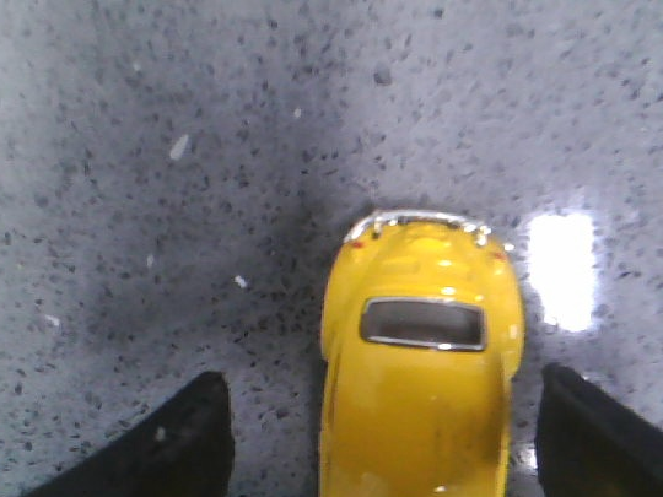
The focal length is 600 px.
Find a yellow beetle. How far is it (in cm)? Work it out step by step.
Pixel: (422, 322)
Edge pixels: (324, 396), (508, 411)
Span in pixels = sqrt((508 - 324)**2 + (411 - 396)**2) = 185 px
True span ~ 3.7 cm
Depth = focal length * true span / span in pixels = 600 * 3.7 / 185 = 12.0 cm
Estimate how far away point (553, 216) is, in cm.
14.5
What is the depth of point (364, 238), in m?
0.134
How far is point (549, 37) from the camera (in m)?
0.142
